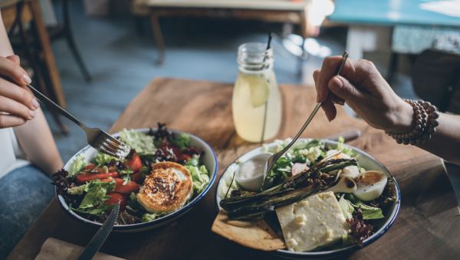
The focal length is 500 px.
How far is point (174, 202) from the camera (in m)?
0.607
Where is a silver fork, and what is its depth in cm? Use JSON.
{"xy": [297, 135], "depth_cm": 62.2}
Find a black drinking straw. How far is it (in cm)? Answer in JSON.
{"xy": [267, 101], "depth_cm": 74.3}
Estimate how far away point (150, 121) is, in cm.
83.8
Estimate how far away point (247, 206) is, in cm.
57.8
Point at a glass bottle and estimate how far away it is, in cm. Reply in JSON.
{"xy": [256, 94], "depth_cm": 73.7}
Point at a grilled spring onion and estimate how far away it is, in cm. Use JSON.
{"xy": [285, 191], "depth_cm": 58.8}
